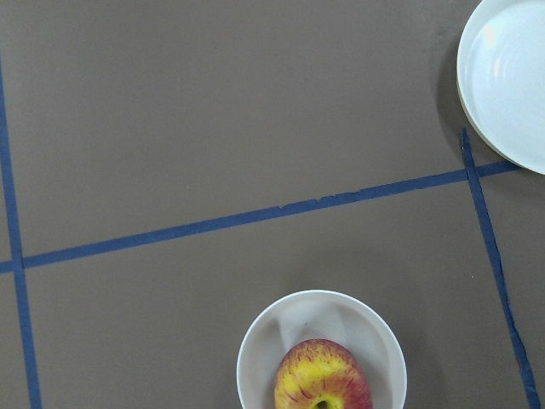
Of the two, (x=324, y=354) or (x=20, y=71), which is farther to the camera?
(x=20, y=71)

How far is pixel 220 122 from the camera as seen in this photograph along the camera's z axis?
367mm

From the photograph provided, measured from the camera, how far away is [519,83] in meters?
0.350

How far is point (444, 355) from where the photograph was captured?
33.4 centimetres

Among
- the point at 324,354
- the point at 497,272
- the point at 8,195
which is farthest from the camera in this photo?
the point at 8,195

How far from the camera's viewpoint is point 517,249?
342 millimetres

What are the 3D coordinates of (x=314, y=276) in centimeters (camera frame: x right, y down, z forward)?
(3.7, 6.2, 34.7)

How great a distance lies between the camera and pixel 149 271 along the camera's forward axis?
0.354 metres

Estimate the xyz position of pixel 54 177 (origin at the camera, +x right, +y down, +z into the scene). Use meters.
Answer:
(-0.203, -0.027, 0.368)

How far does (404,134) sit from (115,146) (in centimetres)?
26.7

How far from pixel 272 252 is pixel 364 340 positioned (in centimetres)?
10.6

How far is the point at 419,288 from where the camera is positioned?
0.341 metres

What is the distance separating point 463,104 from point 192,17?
0.263 meters

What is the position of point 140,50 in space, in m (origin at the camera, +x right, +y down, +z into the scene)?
(-0.127, -0.149, 0.378)

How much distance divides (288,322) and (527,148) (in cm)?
25.6

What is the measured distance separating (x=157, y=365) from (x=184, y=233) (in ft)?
0.380

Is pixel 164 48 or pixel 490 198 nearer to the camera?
pixel 490 198

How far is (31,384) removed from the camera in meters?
0.346

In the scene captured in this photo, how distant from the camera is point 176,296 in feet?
1.149

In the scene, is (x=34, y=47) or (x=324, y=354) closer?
(x=324, y=354)

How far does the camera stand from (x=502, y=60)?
35.3cm

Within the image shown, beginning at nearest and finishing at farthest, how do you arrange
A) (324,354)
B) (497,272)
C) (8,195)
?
(324,354) → (497,272) → (8,195)

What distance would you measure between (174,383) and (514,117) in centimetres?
37.7
